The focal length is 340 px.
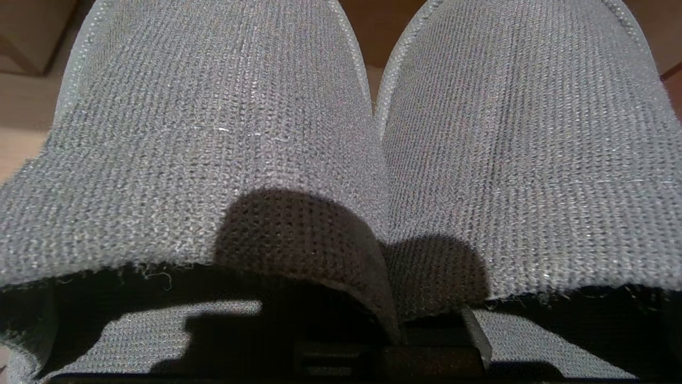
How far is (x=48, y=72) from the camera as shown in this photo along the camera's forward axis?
718 millimetres

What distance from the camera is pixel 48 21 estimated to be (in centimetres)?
70.8

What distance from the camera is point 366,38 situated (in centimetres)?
80.8

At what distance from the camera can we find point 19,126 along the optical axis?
67.6 cm

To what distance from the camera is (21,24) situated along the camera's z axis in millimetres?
651

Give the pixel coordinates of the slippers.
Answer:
[341,133]

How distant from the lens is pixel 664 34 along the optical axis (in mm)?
585

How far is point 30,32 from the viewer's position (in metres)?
0.67
